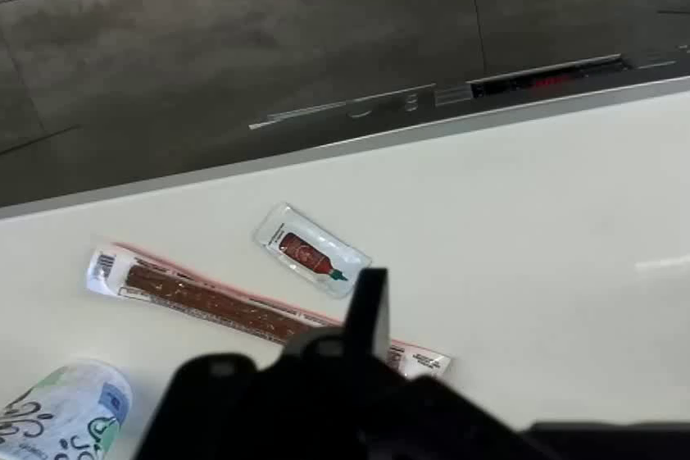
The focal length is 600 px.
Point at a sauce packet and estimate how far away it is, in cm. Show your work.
Pixel: (294, 240)
Edge pixels: (296, 273), (324, 230)
Apparent size = √((324 - 296)² + (273 - 230)²) = 51 px
Physical size ≈ 3.6 cm
Depth = focal length × physical size / apparent size = 600 × 3.6 / 51 = 42.4 cm
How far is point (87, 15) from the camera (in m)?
1.15
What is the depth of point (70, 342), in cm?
43.8
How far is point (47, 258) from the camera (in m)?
0.41
